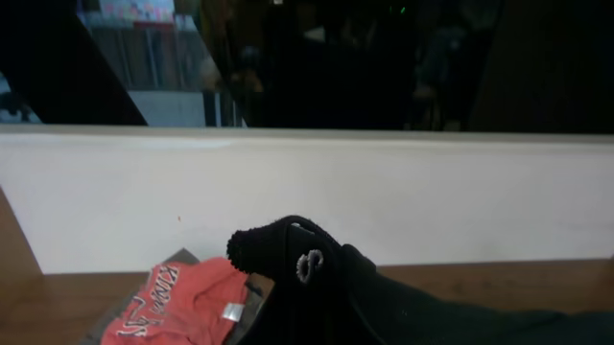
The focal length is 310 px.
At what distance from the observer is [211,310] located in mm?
573

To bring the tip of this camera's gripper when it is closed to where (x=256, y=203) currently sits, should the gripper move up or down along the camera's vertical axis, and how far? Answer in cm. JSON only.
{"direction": "down", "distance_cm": 3.9}

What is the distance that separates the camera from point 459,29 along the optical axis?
2.145 feet

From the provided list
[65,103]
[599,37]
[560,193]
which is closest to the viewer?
[65,103]

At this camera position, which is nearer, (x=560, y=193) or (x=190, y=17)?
(x=190, y=17)

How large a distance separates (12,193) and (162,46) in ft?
1.515

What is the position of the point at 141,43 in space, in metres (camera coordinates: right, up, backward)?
(-0.320, 0.247, -0.589)

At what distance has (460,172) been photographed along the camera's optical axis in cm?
74.6

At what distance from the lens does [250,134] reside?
2.193 feet

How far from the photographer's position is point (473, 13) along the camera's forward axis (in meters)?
0.643

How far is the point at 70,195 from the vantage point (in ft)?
2.229

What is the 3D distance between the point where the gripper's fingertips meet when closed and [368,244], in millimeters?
763

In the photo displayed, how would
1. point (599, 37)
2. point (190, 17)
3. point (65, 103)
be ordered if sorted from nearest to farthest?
point (190, 17)
point (65, 103)
point (599, 37)

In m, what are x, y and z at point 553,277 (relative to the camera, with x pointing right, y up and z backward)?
(0.679, -0.292, -0.859)

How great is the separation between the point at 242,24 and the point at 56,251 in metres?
0.695

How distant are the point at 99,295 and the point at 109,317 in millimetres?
235

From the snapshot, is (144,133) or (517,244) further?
(517,244)

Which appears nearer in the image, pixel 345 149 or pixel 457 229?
pixel 345 149

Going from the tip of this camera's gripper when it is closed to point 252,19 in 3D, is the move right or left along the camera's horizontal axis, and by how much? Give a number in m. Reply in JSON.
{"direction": "left", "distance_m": 0.108}

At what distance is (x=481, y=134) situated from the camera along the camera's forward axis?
0.744 metres

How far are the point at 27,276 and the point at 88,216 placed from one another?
218 millimetres

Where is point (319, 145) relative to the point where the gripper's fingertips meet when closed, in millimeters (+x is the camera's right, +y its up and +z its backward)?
(24, 94, -583)

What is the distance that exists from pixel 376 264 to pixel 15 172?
866 mm

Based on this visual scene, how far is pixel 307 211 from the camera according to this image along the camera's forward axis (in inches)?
29.76

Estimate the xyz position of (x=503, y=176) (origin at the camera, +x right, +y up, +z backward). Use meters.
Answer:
(0.479, -0.010, -0.765)

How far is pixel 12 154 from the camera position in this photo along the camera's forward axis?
625mm

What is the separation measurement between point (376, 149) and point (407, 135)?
3.26 inches
